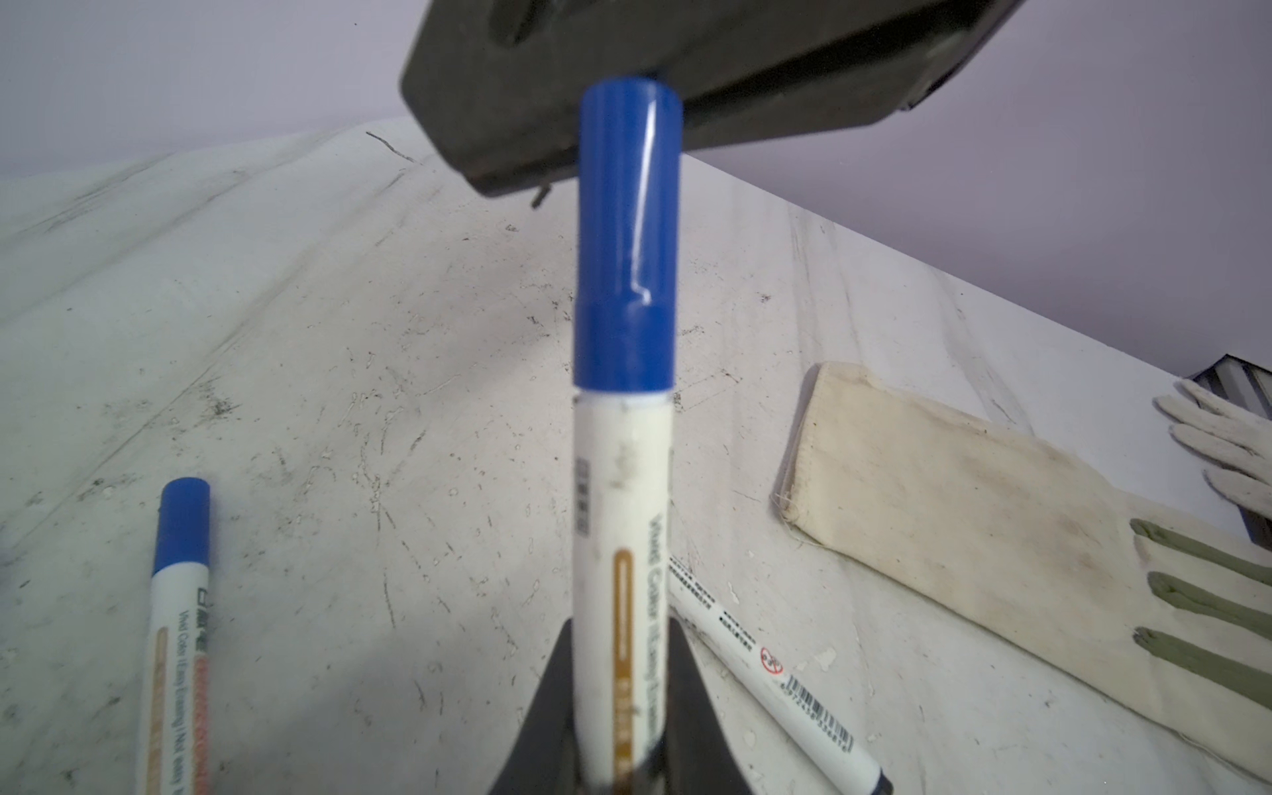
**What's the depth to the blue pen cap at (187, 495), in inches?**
Around 6.4 inches.

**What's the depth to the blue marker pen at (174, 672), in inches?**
Around 5.1 inches.

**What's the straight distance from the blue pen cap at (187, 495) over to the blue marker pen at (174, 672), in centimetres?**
My estimate is 6.0 centimetres.

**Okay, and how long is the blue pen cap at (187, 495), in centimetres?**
Maybe 3.1 centimetres.

